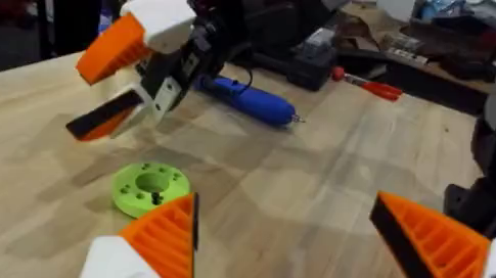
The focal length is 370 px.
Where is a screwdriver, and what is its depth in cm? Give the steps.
Position in the image: (253, 98)
Edge pixels: (244, 112), (255, 89)
Apparent size = √((255 − 244)² + (112 − 89)²) = 25 px
Physical size ≈ 4.2 cm
Depth = focal length × physical size ÷ apparent size = 370 × 4.2 ÷ 25 = 62.2 cm
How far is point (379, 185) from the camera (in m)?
0.54
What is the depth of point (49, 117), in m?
0.54
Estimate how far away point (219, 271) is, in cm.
36.1
